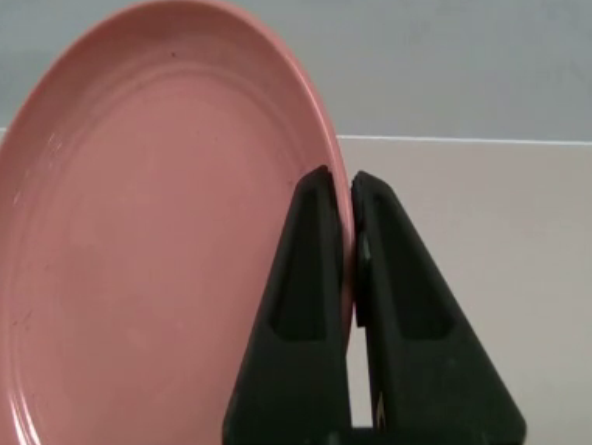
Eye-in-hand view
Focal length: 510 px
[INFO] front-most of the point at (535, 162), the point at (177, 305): The point at (177, 305).
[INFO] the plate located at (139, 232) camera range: 17 cm.
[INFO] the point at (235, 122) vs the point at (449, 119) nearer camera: The point at (235, 122).
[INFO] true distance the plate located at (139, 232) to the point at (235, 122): 5 cm.
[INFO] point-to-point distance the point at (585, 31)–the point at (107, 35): 56 cm.
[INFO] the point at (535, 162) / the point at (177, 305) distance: 56 cm.
